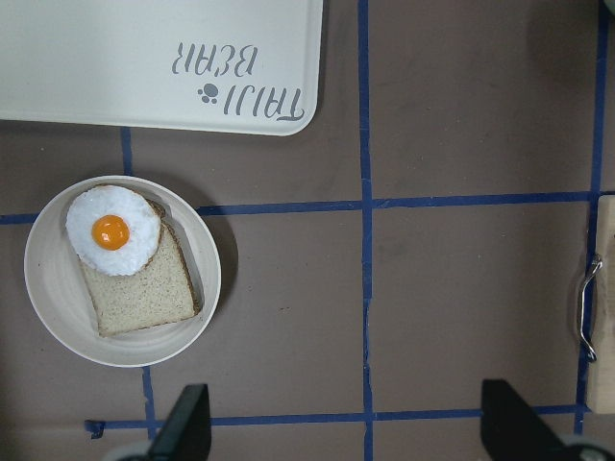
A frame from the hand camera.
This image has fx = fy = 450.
(1) Regardless of apparent size in the photo, which is smaller, the plate at (59, 293) or the egg?
a. the egg
b. the plate
Solution: a
(2) Up or down in the image: which way must the egg move to reach the bread?
a. up
b. down
Solution: b
(3) Ignoring left and right, is the plate at (59, 293) up or down from the egg in the picture?
a. down
b. up
Solution: a
